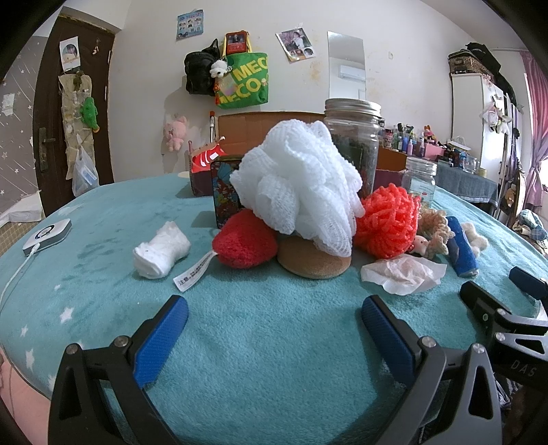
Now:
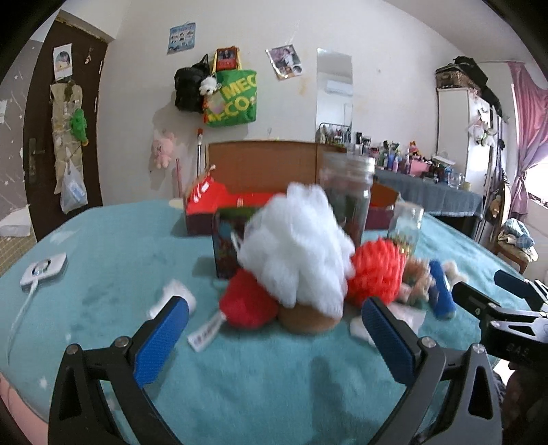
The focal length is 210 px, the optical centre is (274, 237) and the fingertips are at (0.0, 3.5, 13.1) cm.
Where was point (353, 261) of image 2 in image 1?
[362, 200]
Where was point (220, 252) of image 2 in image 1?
[219, 197]
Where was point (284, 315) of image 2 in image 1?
[284, 254]
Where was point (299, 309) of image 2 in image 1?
[301, 247]
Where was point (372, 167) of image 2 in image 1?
[378, 112]
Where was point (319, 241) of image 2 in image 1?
[319, 160]
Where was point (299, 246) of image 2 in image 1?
[296, 164]
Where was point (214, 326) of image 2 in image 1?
[204, 264]
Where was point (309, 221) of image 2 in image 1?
[307, 140]
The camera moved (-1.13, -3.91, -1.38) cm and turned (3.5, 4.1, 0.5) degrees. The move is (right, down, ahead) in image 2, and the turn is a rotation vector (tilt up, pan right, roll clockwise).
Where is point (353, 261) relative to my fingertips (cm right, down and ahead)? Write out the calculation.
In image 1: (362, 200)
Lens distortion: small
Corrected for the turn = (362, 200) rotated by (-3.5, -4.1, -0.5) degrees = (344, 213)
Parallax in y = 213 - 261 = -48 px
Pixels from centre = 213 - 237 = -24 px
Depth = (focal length * move down - pixels from centre * move ahead) / parallax = (210 * (-3.91) - (-24) * (-1.38)) / (-48) = (-821.1 - 33.12) / (-48) = -854.22 / (-48) = 17.8 cm
Right of the camera ~ 7.1 cm
Down from the camera ~ 2.1 cm
From the fingertips = (right, down, depth) - fingertips = (7.1, 2.1, 17.8) - (0.0, 3.5, 13.1) = (7.1, -1.4, 4.7) cm
Would closing now pinch that exact spot? no
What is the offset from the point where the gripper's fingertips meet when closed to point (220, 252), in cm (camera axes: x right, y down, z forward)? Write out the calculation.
In image 1: (219, 197)
Lens distortion: small
Corrected for the turn = (219, 197) rotated by (-3.5, -4.1, -0.5) degrees = (203, 210)
Parallax in y = 210 - 252 = -42 px
Pixels from centre = 210 - 237 = -27 px
Depth = (focal length * move down - pixels from centre * move ahead) / parallax = (210 * (-3.91) - (-27) * (-1.38)) / (-42) = (-821.1 - 37.26) / (-42) = -858.36 / (-42) = 20.4 cm
Right of the camera ~ -5.4 cm
Down from the camera ~ 1.5 cm
From the fingertips = (right, down, depth) - fingertips = (-5.4, 1.5, 20.4) - (0.0, 3.5, 13.1) = (-5.4, -2.0, 7.3) cm
Would closing now pinch that exact spot? no
